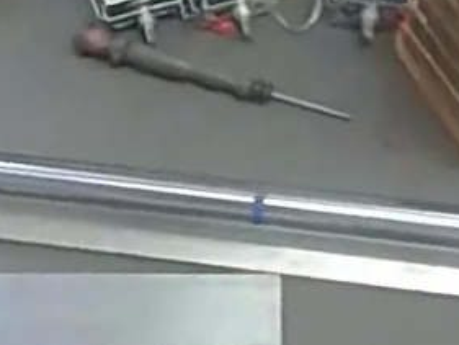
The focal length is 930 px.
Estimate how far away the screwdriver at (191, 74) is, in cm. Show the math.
Edges: (80, 33), (348, 121)
True span parallel to the image plane ~ 14.1 cm
Span in pixels = sqrt((348 - 80)**2 + (121 - 33)**2) = 282 px
Depth = focal length * true span / span in pixels = 930 * 14.1 / 282 = 46.5 cm
